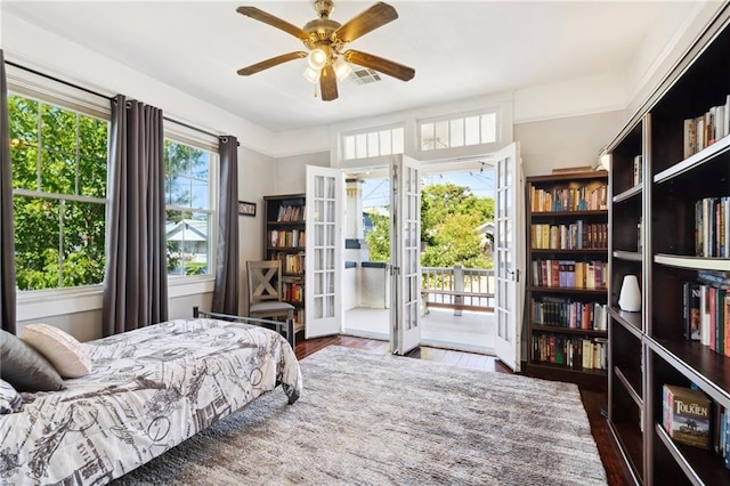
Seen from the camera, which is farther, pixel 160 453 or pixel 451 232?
pixel 451 232

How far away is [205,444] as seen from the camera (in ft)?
6.79

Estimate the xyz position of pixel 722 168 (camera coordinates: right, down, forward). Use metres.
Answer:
(1.40, -0.29, 1.37)

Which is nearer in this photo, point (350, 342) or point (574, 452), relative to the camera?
point (574, 452)

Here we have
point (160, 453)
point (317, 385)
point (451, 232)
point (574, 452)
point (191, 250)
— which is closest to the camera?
point (160, 453)

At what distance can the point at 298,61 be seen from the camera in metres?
3.10

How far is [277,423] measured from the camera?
2297mm

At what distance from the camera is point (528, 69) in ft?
10.6

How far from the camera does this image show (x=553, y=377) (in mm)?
3184

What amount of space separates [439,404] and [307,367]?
4.39 ft

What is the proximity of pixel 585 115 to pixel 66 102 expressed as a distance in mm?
4657

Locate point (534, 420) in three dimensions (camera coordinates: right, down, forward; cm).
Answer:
(115, 120, 236)

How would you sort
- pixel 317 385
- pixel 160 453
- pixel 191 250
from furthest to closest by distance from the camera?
pixel 191 250
pixel 317 385
pixel 160 453

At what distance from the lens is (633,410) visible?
2.30 metres

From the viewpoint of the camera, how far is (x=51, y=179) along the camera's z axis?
2809mm

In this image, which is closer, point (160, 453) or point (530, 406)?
point (160, 453)

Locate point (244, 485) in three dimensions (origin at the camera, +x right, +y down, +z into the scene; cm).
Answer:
(-59, 119, 172)

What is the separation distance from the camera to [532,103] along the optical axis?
3.64m

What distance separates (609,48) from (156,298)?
4.48 metres

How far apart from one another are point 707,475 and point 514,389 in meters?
1.72

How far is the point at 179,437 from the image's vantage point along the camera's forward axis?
1.78m

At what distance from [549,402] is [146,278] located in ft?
11.4

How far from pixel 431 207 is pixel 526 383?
18.6ft
